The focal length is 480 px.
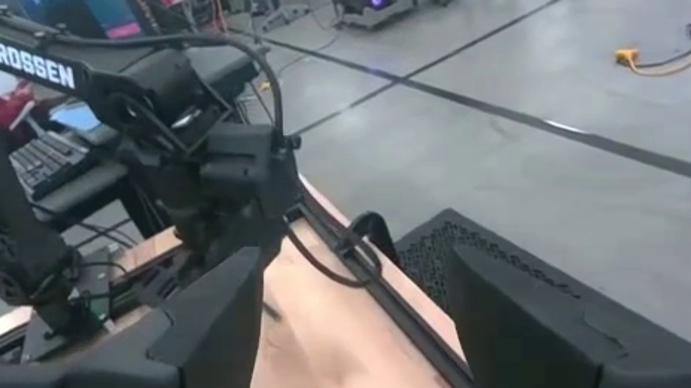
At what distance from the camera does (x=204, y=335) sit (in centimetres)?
7.0

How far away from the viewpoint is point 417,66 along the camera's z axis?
351.1cm

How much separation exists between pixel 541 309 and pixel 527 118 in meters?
2.574

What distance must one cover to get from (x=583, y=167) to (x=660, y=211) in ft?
1.244

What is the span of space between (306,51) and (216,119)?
466.3 cm

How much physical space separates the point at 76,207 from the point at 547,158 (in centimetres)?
187.6

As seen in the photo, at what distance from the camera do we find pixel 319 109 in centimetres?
342.7

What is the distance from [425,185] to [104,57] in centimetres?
197.4

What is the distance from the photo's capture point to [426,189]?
2.234 m

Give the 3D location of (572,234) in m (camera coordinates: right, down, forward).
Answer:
(0.782, 0.138, 1.733)

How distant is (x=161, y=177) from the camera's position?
396 millimetres

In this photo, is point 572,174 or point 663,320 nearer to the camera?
point 663,320

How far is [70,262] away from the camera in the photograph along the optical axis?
0.634 metres

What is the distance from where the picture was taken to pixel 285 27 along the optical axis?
5830mm

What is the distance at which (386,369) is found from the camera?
0.465 meters

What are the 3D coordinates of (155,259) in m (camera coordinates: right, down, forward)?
(-0.293, 0.101, 0.722)

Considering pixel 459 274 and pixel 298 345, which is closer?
pixel 459 274

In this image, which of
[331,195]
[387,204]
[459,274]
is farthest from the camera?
[331,195]

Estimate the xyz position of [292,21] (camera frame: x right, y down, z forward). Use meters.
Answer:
(-0.671, -2.161, 5.918)

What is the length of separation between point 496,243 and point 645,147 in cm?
140.9

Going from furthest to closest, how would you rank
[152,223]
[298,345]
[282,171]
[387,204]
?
[387,204] > [152,223] > [298,345] > [282,171]

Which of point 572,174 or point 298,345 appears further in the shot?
point 572,174

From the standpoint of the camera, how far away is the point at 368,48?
420.3cm
